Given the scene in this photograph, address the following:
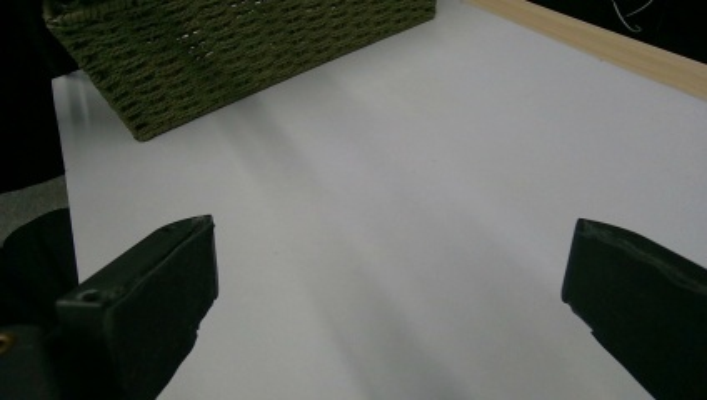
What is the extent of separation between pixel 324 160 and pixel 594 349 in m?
0.230

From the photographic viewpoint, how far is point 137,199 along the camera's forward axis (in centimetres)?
31.3

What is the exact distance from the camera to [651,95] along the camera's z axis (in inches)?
12.75

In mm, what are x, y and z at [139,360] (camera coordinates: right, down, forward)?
(-36, 27, 61)

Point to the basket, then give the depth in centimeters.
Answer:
[242, 50], 35.9 centimeters

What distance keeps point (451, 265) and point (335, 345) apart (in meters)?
0.090

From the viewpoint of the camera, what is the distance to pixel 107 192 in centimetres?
32.2

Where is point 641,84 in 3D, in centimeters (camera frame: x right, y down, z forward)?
(26.8, -10.8, 33.5)

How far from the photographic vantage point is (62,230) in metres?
0.356

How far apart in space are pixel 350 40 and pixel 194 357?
356mm

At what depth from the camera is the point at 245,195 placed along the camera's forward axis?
30.2 centimetres

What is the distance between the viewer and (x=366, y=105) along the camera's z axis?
1.181 feet

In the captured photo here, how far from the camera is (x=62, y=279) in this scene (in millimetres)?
320

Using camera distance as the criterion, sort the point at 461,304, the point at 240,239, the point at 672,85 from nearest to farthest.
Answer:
the point at 461,304, the point at 240,239, the point at 672,85

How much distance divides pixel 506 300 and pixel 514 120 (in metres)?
0.175

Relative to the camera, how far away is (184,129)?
36.8 cm

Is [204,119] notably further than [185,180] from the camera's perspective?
Yes

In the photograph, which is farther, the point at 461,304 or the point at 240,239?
the point at 240,239
